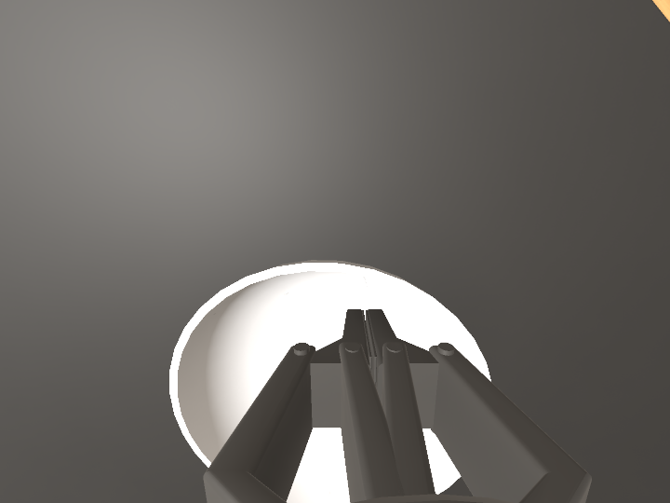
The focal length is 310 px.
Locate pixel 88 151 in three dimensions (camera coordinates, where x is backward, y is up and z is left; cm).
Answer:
(-13.5, 4.4, 10.9)

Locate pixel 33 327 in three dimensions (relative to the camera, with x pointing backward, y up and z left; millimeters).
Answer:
(-169, -42, 166)

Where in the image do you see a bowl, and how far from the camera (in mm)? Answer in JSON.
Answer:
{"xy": [282, 319], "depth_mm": 151}

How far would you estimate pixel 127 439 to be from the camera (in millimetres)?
191

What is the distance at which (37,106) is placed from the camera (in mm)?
131

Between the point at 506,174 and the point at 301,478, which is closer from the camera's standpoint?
the point at 506,174

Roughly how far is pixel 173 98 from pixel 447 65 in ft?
0.358

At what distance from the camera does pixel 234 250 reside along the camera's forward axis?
0.478 feet

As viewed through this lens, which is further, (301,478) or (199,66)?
(301,478)

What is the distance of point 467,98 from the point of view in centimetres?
11.8

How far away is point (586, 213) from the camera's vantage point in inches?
5.08

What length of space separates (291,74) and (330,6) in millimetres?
27

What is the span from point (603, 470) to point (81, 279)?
0.302m

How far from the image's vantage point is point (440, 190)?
0.130 m

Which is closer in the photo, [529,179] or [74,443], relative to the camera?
[529,179]

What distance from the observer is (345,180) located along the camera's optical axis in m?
0.132

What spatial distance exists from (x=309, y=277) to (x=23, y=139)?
0.141 m

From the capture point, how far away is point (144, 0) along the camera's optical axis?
0.116 meters
